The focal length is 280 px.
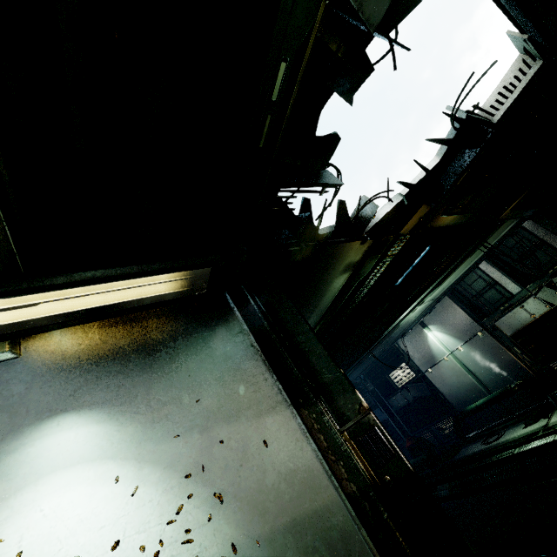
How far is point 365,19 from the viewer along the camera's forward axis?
1.67 meters

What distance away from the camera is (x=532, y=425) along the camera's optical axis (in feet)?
26.7

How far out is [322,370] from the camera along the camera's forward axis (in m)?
1.87

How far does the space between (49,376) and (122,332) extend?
37cm

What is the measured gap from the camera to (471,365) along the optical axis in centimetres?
1081

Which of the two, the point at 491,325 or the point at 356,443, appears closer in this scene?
the point at 356,443

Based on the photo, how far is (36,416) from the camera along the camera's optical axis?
1215 millimetres

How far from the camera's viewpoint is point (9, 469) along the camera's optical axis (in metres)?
1.08

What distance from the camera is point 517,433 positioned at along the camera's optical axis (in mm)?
8297

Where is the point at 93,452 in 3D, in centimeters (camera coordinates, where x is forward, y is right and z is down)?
(119, -79, 75)

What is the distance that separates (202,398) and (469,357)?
12.4m

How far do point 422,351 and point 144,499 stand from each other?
1333 centimetres

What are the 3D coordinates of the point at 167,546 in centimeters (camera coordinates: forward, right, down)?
(107, -43, 103)

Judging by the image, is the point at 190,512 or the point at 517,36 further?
the point at 517,36

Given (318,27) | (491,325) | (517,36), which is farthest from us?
(491,325)

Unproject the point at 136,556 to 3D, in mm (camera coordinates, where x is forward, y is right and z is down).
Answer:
(1024, -523, 1023)

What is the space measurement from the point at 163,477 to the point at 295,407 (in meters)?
0.74

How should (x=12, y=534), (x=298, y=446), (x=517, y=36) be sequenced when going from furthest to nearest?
(x=517, y=36), (x=298, y=446), (x=12, y=534)

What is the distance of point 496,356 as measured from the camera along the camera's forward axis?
1009 cm

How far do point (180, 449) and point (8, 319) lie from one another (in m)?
1.03

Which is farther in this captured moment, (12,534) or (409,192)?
(409,192)

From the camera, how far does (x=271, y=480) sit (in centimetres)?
133

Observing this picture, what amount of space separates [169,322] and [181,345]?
0.61ft
